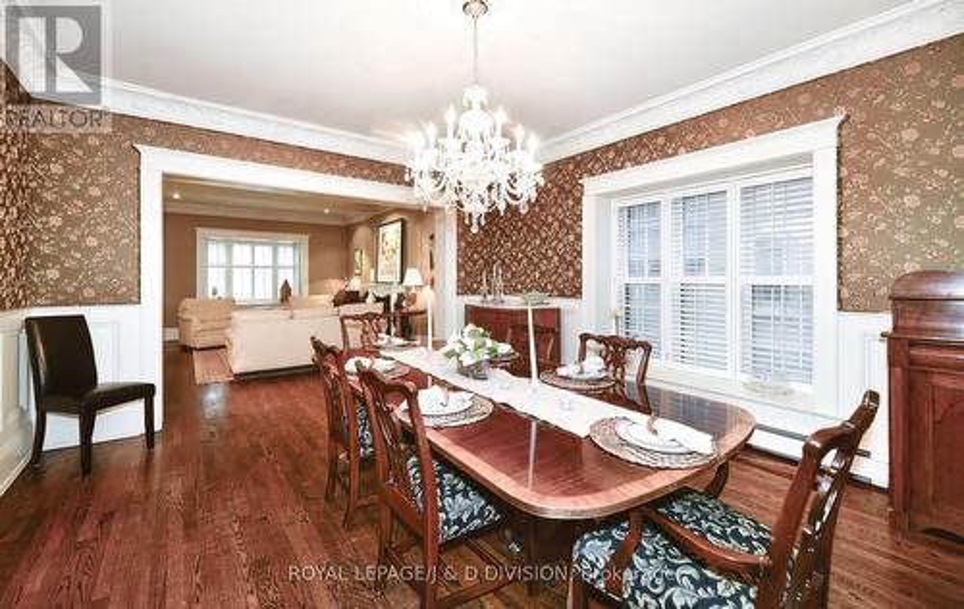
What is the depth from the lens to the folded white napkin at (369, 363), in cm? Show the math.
Edges: (344, 365), (395, 363)
Real size across the line of sight: about 28.2 cm
Size in the image = sqrt((395 - 344)^2 + (365 - 363)^2) = 51 px
Focal length: about 430 px
Depth = focal length * real size / size in the image = 430 * 28.2 / 51 = 237.8 cm
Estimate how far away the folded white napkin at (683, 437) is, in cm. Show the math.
Edges: (652, 424), (714, 449)
Real size across the line of sight: about 21.1 cm
Size in the image = sqrt((714 - 652)^2 + (449 - 424)^2) = 67 px
Depth = focal length * real size / size in the image = 430 * 21.1 / 67 = 135.4 cm
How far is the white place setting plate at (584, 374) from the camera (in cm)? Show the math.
Edges: (556, 372), (606, 375)
Real size across the line of sight: about 26.4 cm
Size in the image = sqrt((606 - 556)^2 + (375 - 372)^2) = 50 px
Depth = focal length * real size / size in the image = 430 * 26.4 / 50 = 227.0 cm
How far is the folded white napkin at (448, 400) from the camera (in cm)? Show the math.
Edges: (418, 401), (471, 400)
Real size across the line of sight: about 21.6 cm
Size in the image = sqrt((471 - 418)^2 + (401 - 400)^2) = 53 px
Depth = focal length * real size / size in the image = 430 * 21.6 / 53 = 175.2 cm
